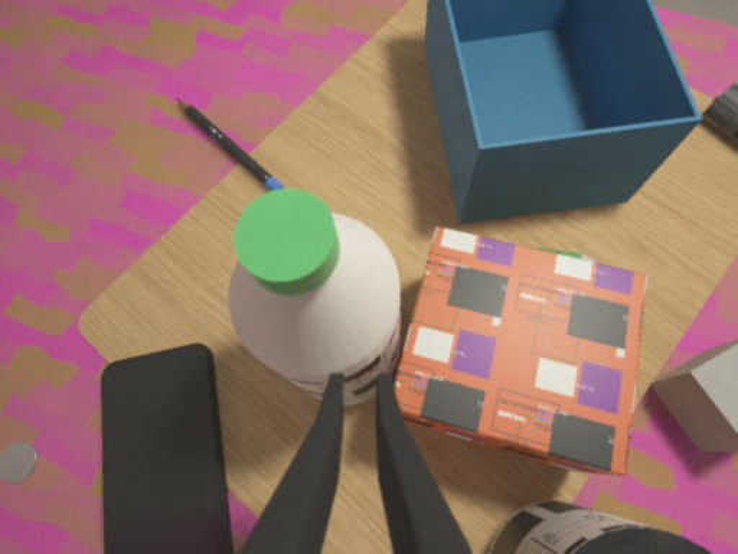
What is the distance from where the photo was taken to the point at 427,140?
13.65 inches

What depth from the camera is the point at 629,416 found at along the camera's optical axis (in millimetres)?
209

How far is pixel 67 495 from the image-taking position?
0.280 m

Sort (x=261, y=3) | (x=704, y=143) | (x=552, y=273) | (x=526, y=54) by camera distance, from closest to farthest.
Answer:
(x=552, y=273), (x=704, y=143), (x=526, y=54), (x=261, y=3)

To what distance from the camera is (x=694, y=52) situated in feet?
1.183

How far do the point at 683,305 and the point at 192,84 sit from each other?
0.380m

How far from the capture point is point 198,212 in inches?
13.29

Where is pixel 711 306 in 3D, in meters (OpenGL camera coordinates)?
(0.209, -0.018, -0.295)

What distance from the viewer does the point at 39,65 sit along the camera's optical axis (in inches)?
15.54

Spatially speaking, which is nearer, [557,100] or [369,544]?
[369,544]

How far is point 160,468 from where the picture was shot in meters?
0.273

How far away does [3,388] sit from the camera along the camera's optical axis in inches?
11.96

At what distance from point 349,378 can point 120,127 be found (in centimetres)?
29.2

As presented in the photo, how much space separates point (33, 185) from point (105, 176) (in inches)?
2.12

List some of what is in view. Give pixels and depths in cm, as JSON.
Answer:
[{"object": "pen", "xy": [231, 147], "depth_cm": 34.4}, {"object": "box", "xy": [525, 352], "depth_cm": 22.1}, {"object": "coin", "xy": [18, 462], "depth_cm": 28.6}, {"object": "phone", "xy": [163, 455], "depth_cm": 27.5}, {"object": "bin", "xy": [552, 93], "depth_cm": 35.1}, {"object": "block", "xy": [705, 397], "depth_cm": 24.0}]

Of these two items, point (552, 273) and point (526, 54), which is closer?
point (552, 273)

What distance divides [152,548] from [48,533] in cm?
6.7

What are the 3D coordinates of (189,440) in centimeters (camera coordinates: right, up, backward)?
(-10.3, -9.4, -27.7)
